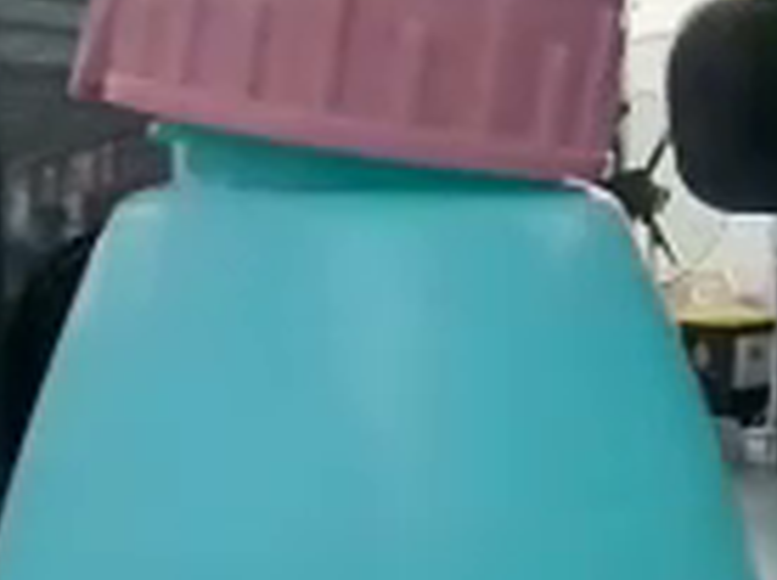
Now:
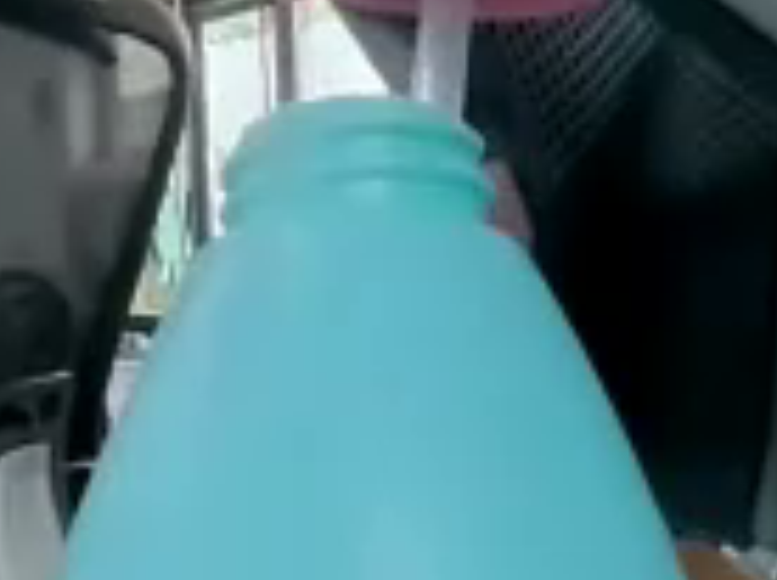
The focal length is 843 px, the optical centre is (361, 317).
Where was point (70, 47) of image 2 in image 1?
hidden
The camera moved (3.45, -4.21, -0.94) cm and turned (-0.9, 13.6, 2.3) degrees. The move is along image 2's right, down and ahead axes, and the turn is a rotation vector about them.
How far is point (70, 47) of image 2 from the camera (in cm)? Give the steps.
In image 1: hidden, so can't triangulate
Estimated depth ≈ 64.7 cm
